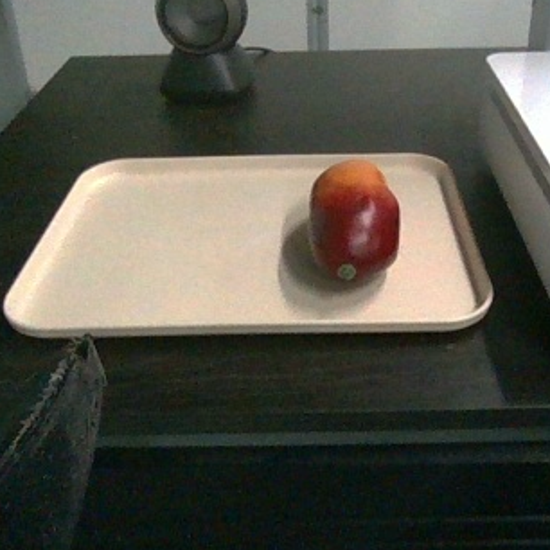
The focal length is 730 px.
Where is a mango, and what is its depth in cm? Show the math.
Location: (354, 218)
Endpoints: (310, 220), (399, 220)
Size in pixels = 399 − 310 = 89 px
Actual size ≈ 5.6 cm
Depth = focal length × actual size / size in pixels = 730 × 5.6 / 89 = 45.9 cm
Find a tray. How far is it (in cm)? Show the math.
Location: (151, 257)
Endpoints: (34, 247), (472, 242)
Size in pixels = √((472 − 34)² + (247 − 242)²) = 438 px
Actual size ≈ 30.2 cm
Depth = focal length × actual size / size in pixels = 730 × 30.2 / 438 = 50.3 cm
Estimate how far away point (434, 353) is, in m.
0.415
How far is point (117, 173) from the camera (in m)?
0.607
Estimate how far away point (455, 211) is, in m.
0.537
